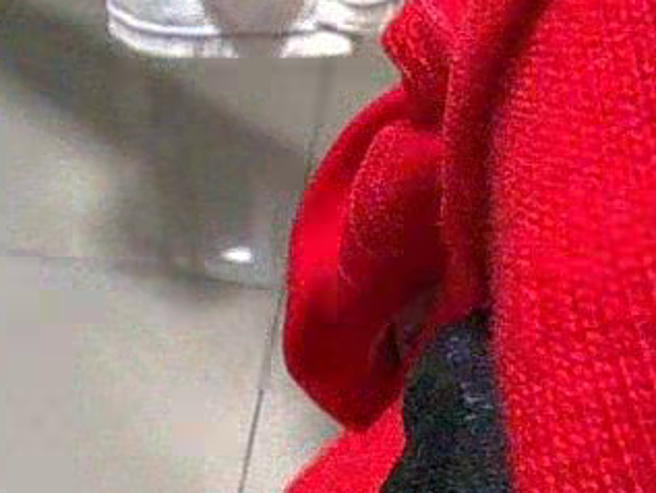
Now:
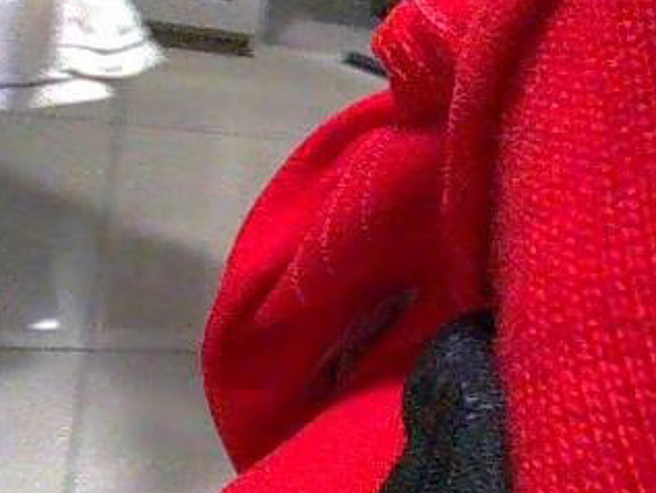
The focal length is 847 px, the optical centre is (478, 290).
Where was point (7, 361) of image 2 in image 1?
[209, 289]
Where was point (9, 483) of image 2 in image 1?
[202, 407]
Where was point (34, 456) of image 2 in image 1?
[225, 385]
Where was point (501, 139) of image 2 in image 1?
on the gripper
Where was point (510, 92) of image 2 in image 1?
on the gripper
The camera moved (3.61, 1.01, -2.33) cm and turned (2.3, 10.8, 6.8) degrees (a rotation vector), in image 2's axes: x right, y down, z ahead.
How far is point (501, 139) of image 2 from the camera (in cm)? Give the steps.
Match in image 1: it moves with the camera, so can't triangulate
Depth by eye ~ 6.8 cm
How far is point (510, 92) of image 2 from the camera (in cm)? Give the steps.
Match in image 1: it moves with the camera, so can't triangulate
Depth by eye ~ 6.7 cm
